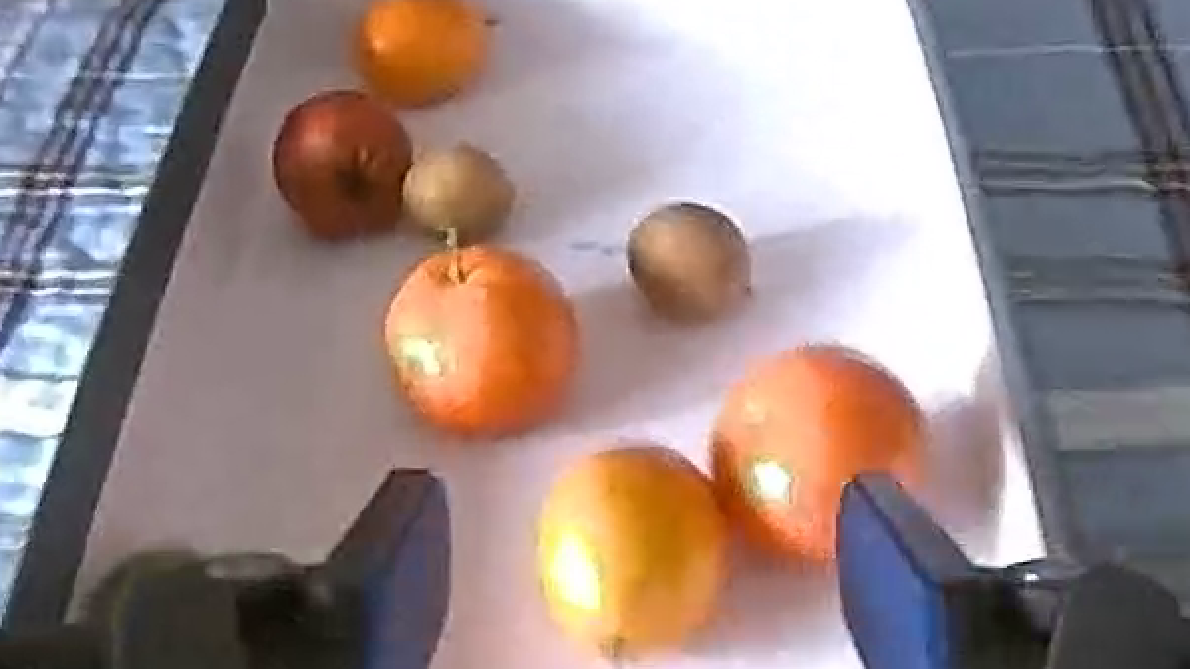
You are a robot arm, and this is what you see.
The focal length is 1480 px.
- After swapping the positions of the red apple-like fruit @ (336, 149) and the brown fruit @ (690, 257) in an editor, which side of the brown fruit @ (690, 257) is the red apple-like fruit @ (336, 149) on, right or left?
- right
- Which is horizontally closer to the right edge of the image, the red apple-like fruit @ (336, 149) or the brown fruit @ (690, 257)?
- the brown fruit
- If you crop this photo from the top edge downward, is the round orange @ (821, 417) the last of the two to be cut away, compared with the brown fruit @ (690, 257)?
- yes
